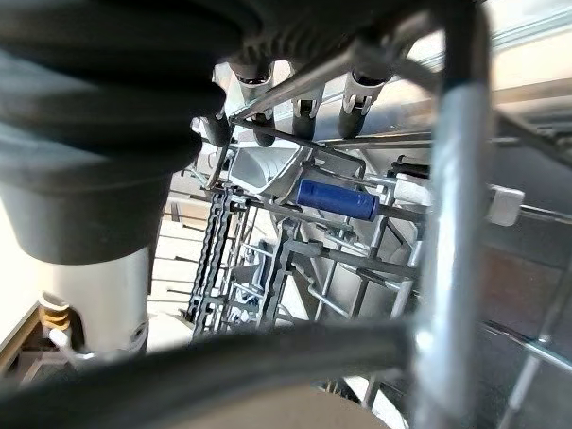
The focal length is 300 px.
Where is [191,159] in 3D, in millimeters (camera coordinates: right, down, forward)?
(-20, -12, 64)

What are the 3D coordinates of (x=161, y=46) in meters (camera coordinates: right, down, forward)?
(-0.022, -0.030, 0.054)

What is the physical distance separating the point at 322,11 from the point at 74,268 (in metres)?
0.094

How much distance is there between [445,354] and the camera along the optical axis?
0.159 feet

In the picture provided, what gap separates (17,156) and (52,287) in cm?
4.4

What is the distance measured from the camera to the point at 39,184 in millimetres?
66

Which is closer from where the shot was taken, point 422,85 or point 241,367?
point 241,367

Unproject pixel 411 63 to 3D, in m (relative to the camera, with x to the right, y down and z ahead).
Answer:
(0.029, -0.035, 0.073)

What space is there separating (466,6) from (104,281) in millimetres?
105

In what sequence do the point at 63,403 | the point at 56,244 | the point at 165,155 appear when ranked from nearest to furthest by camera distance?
the point at 63,403
the point at 165,155
the point at 56,244

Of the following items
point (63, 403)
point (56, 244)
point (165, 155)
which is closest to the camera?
point (63, 403)

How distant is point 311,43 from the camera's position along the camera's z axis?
0.075 metres

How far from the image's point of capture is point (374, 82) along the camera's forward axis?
10.3 centimetres

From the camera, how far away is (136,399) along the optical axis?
38 millimetres

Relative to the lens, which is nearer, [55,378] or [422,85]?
[55,378]

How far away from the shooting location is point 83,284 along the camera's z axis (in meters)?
0.087

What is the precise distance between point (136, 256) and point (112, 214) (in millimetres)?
19

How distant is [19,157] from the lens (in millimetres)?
62

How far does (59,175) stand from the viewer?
0.211 ft

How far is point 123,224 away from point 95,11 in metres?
0.046

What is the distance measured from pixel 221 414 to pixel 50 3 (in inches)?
4.95

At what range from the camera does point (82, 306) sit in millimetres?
88

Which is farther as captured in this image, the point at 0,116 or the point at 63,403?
the point at 0,116
